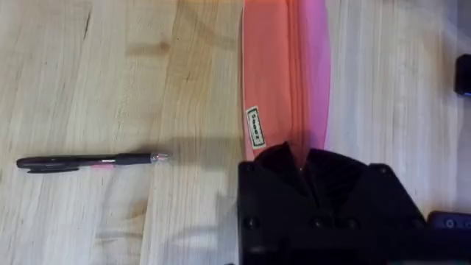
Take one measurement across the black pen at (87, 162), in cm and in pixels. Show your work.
Real span ≈ 13.9 cm
Opposite edges: (17, 166), (165, 159)
Span in pixels = √((165 - 17)² + (166 - 159)²) = 148 px
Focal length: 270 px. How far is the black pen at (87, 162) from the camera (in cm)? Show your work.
Distance = focal length · real span / span in pixels = 270 · 13.9 / 148 = 25.4 cm
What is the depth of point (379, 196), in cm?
11.8
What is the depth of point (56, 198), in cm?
26.3
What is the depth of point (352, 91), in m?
0.293
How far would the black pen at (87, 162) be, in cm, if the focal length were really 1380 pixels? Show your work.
Distance = focal length · real span / span in pixels = 1380 · 13.9 / 148 = 129.6 cm
